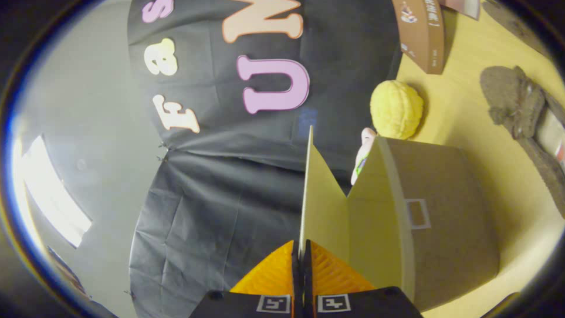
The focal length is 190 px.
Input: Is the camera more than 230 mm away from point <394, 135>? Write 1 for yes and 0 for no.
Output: 1
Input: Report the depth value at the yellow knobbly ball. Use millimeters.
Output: Approximately 350 mm
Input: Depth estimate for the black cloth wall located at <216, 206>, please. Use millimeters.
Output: Approximately 998 mm
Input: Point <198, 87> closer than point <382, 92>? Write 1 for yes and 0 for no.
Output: 0
